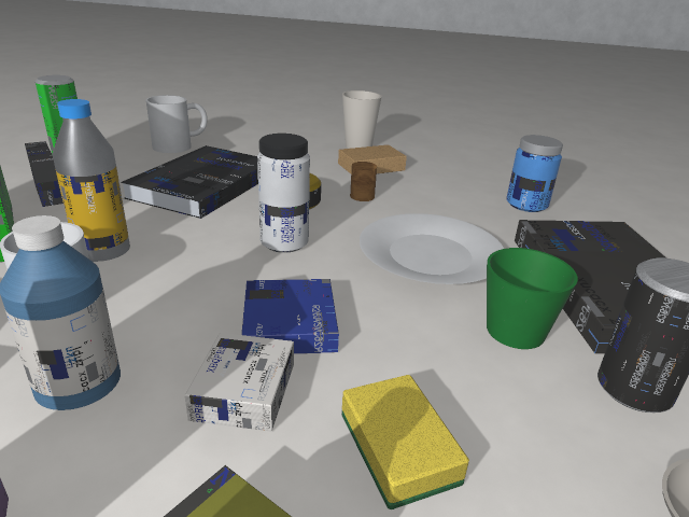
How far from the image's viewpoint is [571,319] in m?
0.567

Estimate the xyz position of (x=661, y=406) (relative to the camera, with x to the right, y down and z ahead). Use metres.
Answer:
(0.271, 0.126, 0.445)

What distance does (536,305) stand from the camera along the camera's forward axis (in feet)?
1.586

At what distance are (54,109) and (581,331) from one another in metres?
0.810

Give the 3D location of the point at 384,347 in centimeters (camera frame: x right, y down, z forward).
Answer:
(4.0, 8.6, 51.6)

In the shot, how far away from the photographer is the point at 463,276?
24.28 inches

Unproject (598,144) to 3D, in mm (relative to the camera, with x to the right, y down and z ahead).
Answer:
(558, -250, 1152)

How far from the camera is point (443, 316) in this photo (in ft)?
1.855

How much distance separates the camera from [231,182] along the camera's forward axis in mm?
791

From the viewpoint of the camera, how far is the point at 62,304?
1.274 ft

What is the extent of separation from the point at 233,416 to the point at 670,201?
81.9cm

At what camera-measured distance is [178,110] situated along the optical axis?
934 millimetres

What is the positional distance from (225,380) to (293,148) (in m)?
0.285

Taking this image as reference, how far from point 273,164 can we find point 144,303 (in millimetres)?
205

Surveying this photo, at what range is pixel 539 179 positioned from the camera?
0.782m

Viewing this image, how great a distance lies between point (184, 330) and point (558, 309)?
0.360 metres

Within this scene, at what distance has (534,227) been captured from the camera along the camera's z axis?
0.689m

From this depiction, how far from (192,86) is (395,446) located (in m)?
1.267
